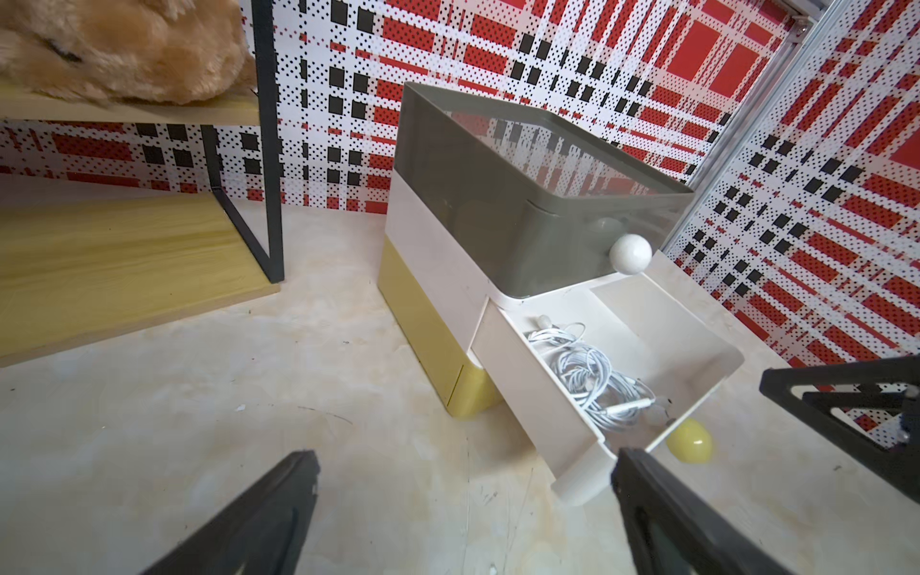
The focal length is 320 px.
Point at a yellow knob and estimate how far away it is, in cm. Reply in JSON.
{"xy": [688, 442], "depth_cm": 21.7}
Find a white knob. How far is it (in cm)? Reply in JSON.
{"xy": [630, 252], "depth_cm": 23.3}
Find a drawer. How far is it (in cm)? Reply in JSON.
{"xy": [656, 342], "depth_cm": 32.8}
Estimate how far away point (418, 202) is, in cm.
28.7
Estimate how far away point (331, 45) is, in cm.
41.0
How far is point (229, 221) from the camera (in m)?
0.396
